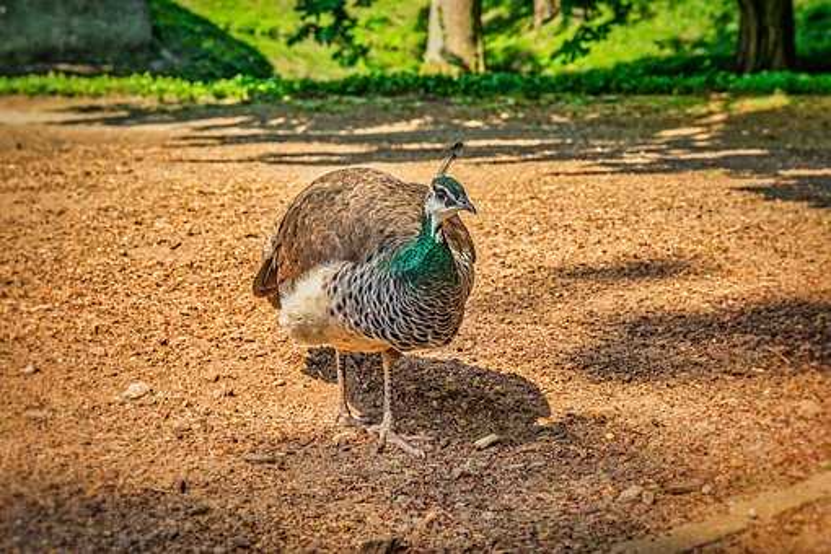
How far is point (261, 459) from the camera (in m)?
5.04
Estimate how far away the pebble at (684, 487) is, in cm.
471.1
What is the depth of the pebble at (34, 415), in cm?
541.8
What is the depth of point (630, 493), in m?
4.67
